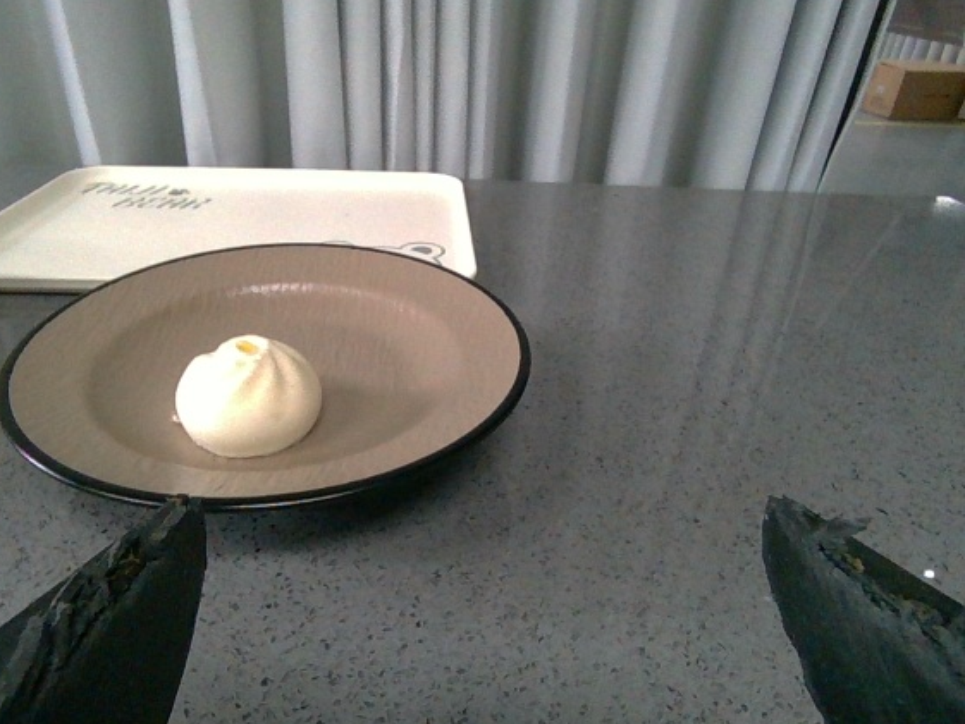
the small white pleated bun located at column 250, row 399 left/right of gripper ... left
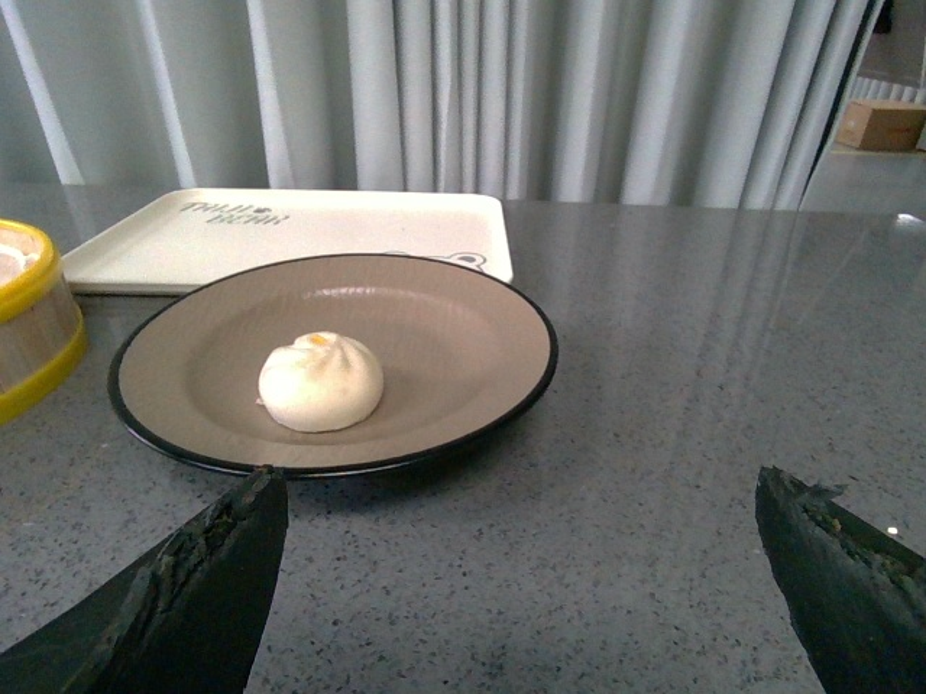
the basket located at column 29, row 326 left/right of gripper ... left
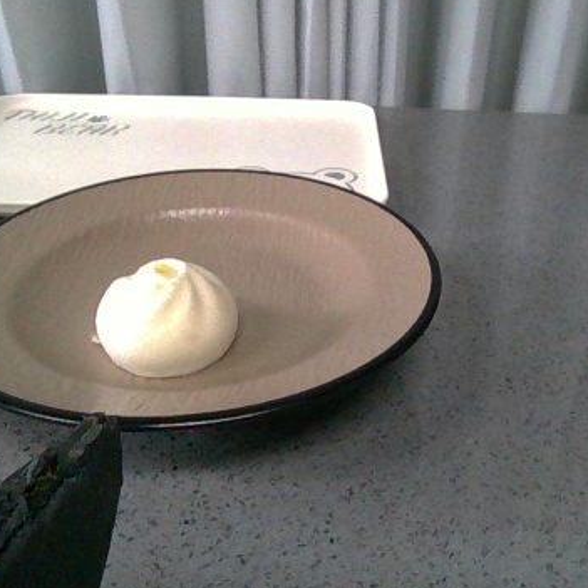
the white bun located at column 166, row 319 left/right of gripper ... left
